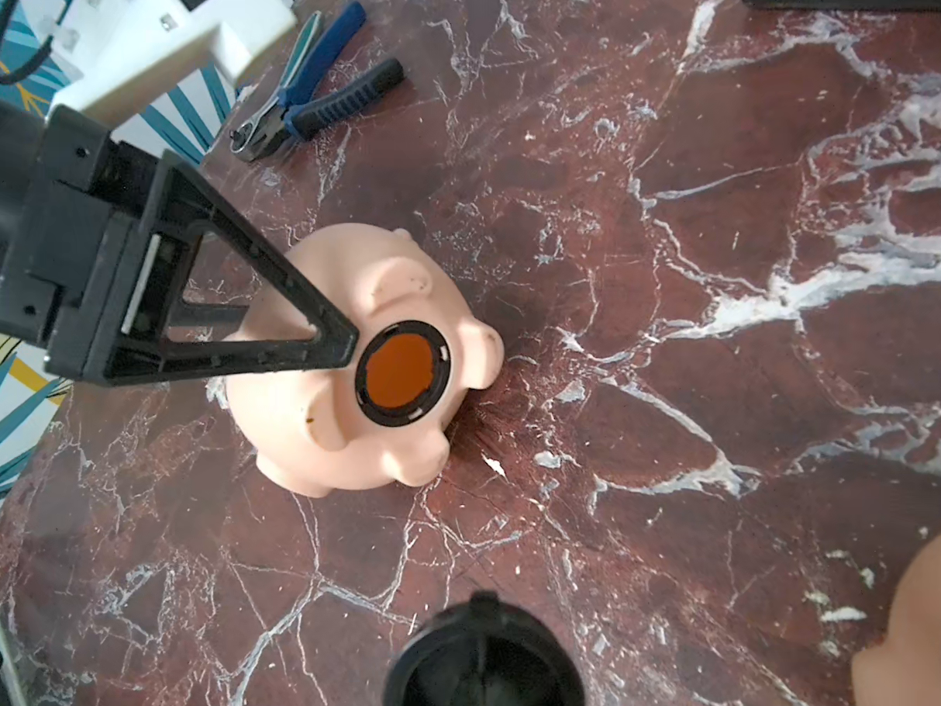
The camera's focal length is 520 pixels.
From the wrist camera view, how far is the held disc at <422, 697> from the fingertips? About 0.011 metres.
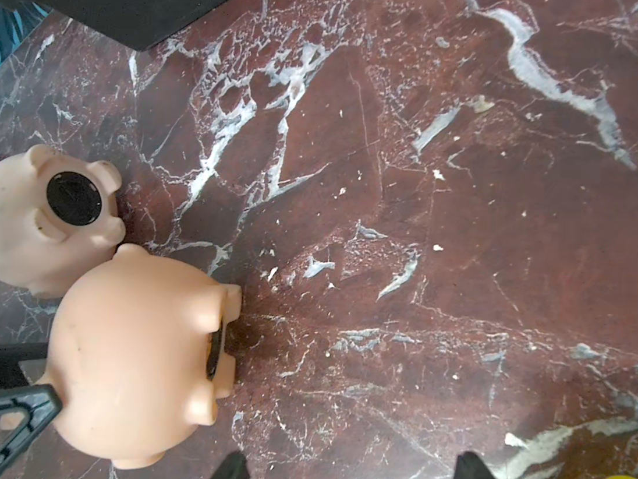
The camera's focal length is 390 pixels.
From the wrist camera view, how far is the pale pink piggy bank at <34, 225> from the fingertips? About 0.327 metres.
